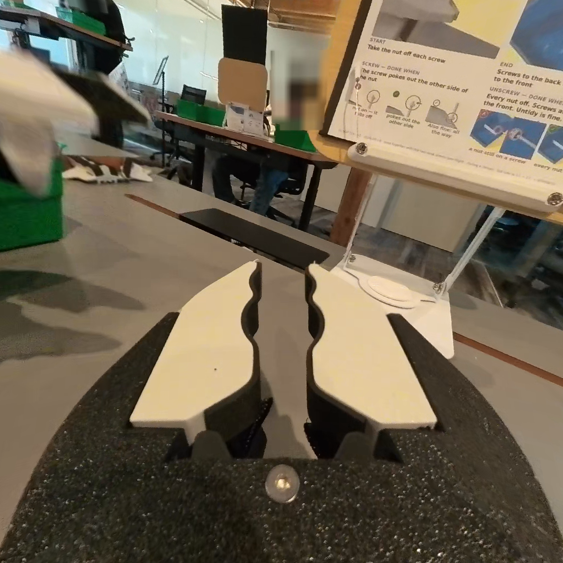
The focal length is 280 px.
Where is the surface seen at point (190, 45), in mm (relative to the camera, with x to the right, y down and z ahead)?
(-1264, -3253, 4021)

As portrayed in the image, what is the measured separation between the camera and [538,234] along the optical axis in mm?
2927

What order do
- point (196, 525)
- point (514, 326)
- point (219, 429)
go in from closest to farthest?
point (196, 525)
point (219, 429)
point (514, 326)

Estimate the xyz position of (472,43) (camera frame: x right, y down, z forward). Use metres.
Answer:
(0.191, -0.237, 0.290)

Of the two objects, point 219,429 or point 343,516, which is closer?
point 343,516

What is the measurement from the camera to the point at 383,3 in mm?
305

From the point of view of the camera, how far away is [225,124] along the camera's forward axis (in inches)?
78.50

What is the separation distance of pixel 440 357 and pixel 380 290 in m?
0.316

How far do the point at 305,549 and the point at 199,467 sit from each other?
21mm

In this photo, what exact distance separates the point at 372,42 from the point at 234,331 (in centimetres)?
37.2

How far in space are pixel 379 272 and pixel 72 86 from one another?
0.410 m

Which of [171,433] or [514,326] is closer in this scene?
[171,433]

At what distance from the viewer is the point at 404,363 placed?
2.95 inches

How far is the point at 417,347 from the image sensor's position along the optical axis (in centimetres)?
8.0

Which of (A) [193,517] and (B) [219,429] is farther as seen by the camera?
(B) [219,429]

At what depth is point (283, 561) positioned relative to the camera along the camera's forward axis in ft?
0.128

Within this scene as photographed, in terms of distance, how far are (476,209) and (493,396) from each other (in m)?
3.607

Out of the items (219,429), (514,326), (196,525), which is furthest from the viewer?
(514,326)

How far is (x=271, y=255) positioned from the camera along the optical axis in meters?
0.433

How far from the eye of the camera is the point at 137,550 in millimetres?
40

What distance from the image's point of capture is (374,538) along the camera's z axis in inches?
1.62

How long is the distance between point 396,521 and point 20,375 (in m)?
0.225

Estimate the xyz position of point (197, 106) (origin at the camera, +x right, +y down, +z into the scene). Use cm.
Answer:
(-54.7, -113.8, 189.1)
